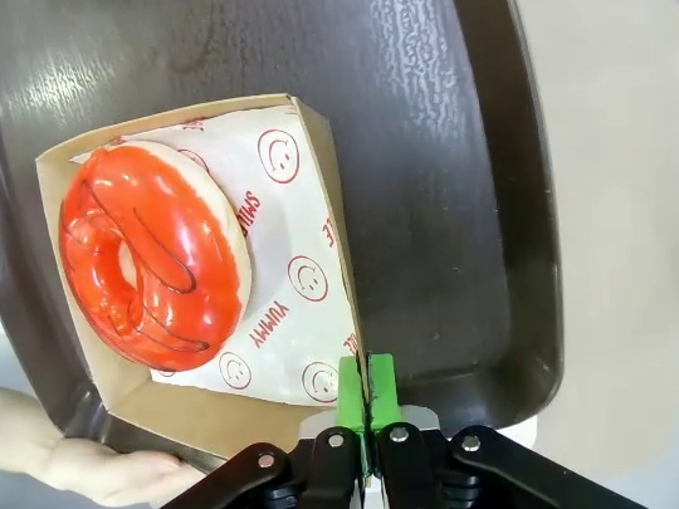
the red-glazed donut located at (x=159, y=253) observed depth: 14.6 cm.
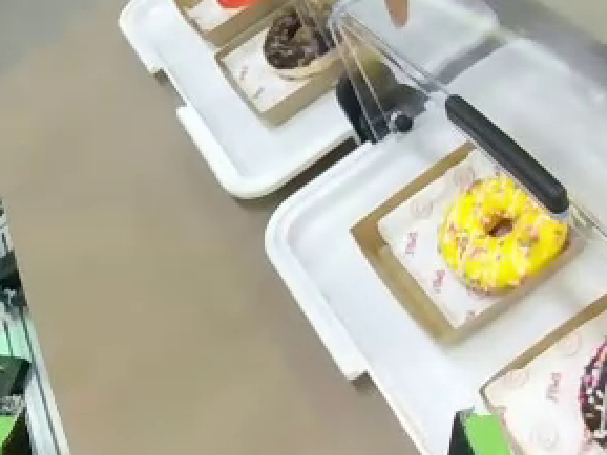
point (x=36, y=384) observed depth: 89.1 cm.
